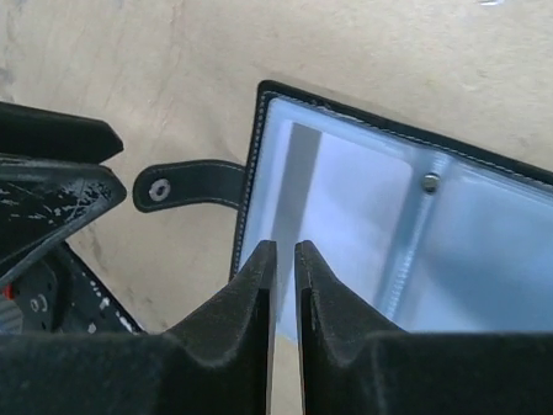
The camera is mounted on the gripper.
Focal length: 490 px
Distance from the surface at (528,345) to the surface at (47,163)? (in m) 0.139 m
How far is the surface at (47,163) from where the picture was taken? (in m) 0.141 m
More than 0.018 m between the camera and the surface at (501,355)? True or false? true
